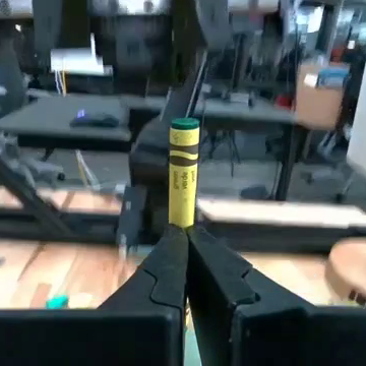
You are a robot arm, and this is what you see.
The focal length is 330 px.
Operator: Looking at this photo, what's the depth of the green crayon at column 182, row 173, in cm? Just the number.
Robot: 9.9
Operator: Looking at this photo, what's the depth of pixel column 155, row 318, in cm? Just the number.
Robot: 3.4
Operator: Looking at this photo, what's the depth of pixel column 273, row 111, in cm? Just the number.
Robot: 89.1
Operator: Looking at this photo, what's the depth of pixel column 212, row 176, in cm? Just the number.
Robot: 317.2
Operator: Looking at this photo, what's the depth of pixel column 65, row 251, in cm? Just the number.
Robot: 44.6
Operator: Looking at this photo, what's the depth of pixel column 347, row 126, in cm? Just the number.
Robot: 201.6
